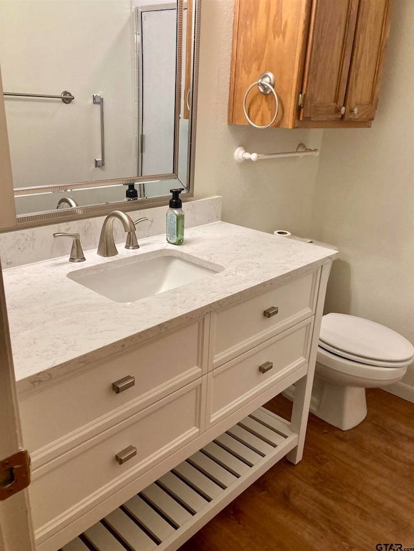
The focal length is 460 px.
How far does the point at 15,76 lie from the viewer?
120cm

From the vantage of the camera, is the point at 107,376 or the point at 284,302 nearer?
the point at 107,376

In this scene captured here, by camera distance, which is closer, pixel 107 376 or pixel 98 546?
pixel 107 376

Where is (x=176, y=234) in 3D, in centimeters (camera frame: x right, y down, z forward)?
(-10, -13, 150)

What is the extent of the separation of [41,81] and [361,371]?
151 cm

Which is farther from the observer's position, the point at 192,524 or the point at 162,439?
the point at 192,524

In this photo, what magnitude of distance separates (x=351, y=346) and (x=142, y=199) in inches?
41.2

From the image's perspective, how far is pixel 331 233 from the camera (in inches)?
97.0

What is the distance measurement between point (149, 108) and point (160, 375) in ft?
2.94

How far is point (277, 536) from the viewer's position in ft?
4.98

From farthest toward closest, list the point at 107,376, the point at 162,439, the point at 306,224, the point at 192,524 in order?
the point at 306,224 → the point at 192,524 → the point at 162,439 → the point at 107,376

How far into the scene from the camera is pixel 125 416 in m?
1.04

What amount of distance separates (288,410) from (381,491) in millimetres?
538

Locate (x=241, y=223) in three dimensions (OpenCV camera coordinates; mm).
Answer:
(153, -232, 2049)

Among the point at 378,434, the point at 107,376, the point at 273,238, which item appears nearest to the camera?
the point at 107,376

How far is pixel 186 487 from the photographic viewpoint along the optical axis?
1.54 metres

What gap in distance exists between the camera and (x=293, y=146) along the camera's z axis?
2.19m

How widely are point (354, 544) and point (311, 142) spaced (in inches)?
68.3

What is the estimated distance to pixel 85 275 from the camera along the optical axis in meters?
1.31

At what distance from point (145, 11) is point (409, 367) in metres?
1.93

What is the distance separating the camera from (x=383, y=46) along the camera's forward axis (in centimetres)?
190

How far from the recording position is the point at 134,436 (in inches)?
42.6

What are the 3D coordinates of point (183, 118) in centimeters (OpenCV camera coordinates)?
(-8, -55, 163)
